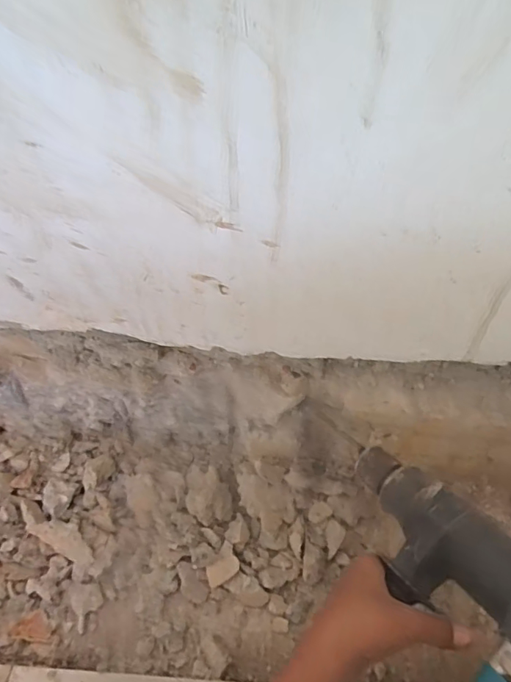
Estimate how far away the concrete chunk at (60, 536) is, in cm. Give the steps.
Edge pixels: (19, 502), (93, 562)
Physical size ~ 12.9 cm
Size in the image = sqrt((93 - 19)**2 + (562 - 502)**2) = 95 px
Focal length ~ 480 px
Depth = focal length * physical size / size in the image = 480 * 12.9 / 95 = 65.2 cm
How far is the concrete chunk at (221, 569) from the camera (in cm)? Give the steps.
Edge pixels: (207, 581), (238, 560)
Physical size ~ 5.0 cm
Size in the image = sqrt((238 - 207)**2 + (581 - 560)**2) = 37 px
Depth = focal length * physical size / size in the image = 480 * 5.0 / 37 = 64.9 cm
